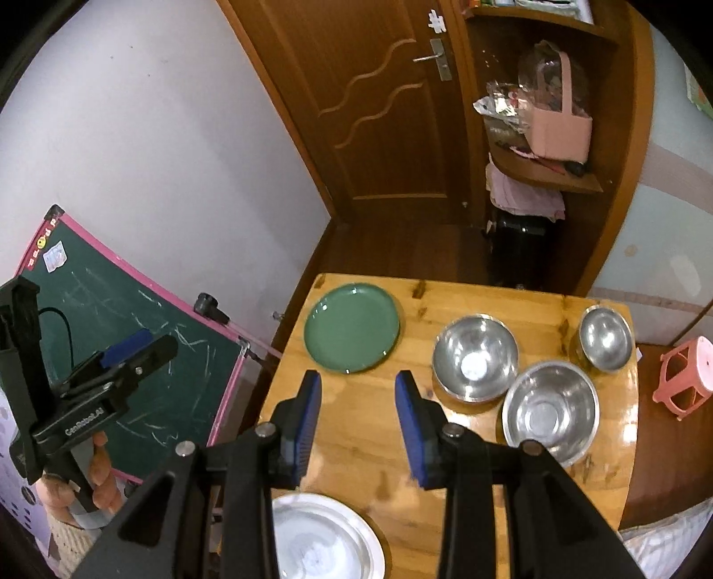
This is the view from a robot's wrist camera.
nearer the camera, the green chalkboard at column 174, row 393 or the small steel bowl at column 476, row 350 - The small steel bowl.
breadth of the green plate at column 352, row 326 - 17 centimeters.
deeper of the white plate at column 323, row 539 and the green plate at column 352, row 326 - The green plate.
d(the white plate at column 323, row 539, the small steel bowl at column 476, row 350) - 38 centimeters.
